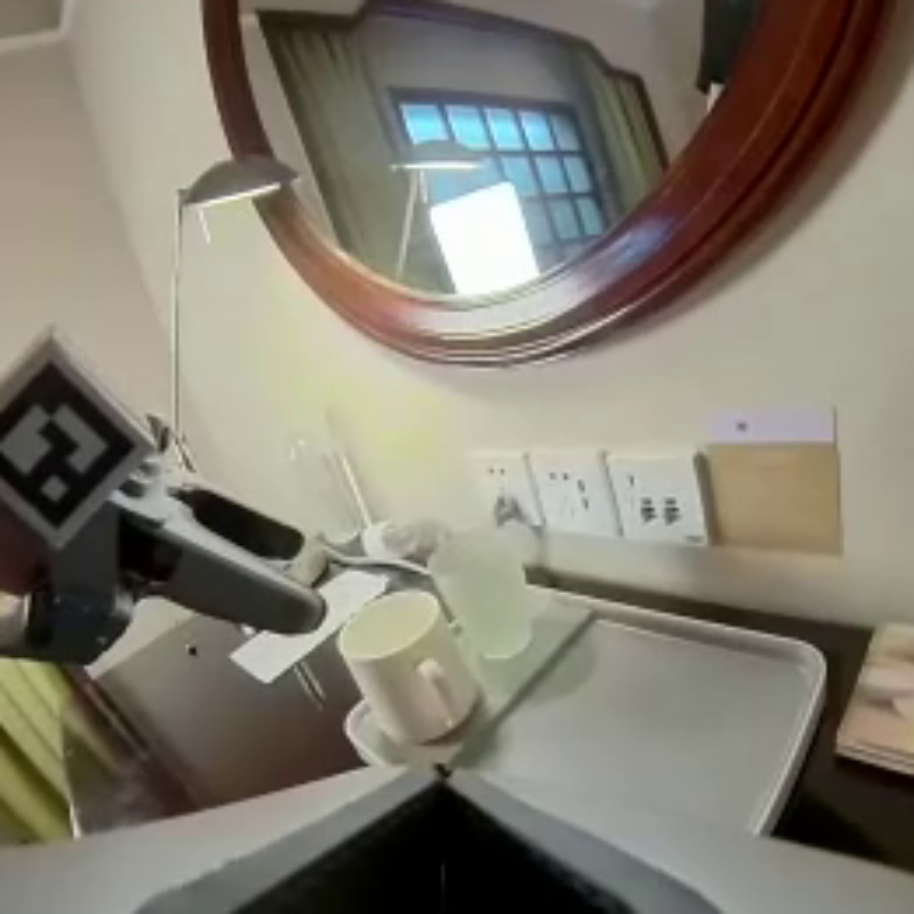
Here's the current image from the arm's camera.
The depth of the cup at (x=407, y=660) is 35.5 cm.
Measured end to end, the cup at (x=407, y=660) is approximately 11.9 cm.
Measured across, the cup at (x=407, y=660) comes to 8.0 cm.
